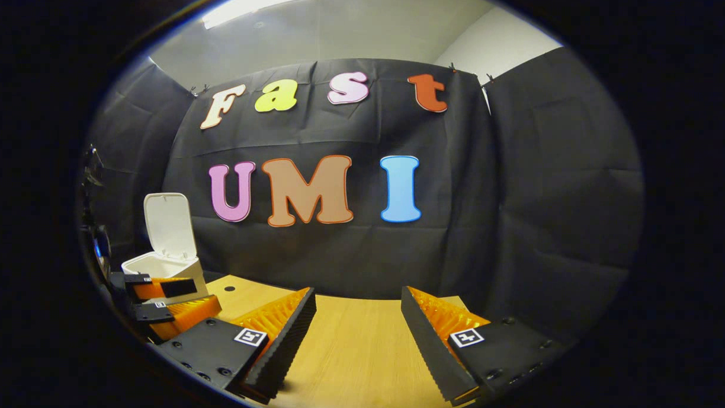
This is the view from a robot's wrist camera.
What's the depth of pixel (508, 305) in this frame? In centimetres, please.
Estimated at 54.0 centimetres.
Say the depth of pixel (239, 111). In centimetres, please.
76.3 centimetres, roughly.
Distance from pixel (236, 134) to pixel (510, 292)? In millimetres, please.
Best guess: 1473 millimetres.
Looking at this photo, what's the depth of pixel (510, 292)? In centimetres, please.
About 55.5 centimetres.
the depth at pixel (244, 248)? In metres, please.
0.697 metres from the camera.
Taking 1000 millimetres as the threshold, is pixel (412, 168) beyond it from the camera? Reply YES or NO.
NO
